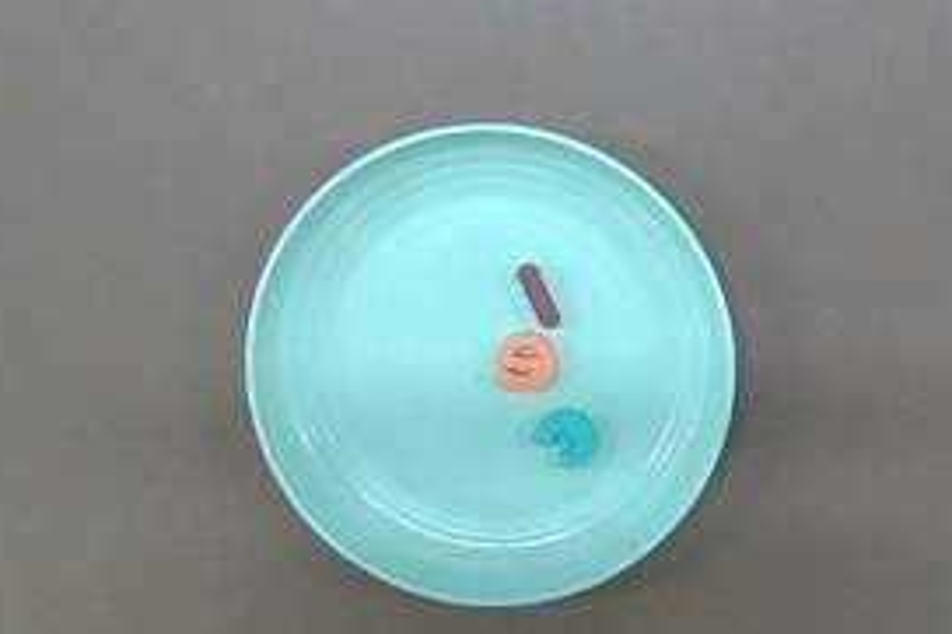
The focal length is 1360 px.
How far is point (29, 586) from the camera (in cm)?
58.9
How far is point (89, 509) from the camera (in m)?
0.584
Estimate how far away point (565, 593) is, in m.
0.549
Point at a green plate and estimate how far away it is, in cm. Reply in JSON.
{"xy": [407, 453], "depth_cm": 56.8}
